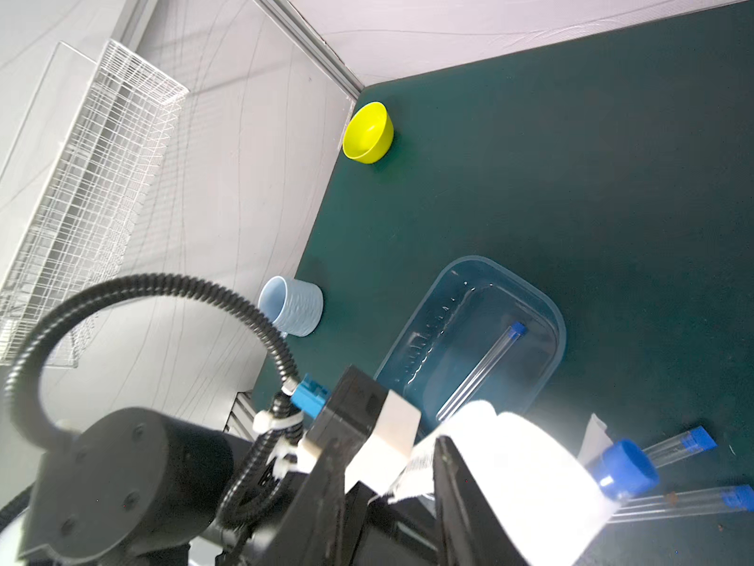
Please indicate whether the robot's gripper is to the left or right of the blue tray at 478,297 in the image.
left

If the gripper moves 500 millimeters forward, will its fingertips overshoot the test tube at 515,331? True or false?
True.

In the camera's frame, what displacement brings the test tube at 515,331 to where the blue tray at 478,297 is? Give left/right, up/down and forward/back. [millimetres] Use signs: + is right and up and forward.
(-31, 35, 48)

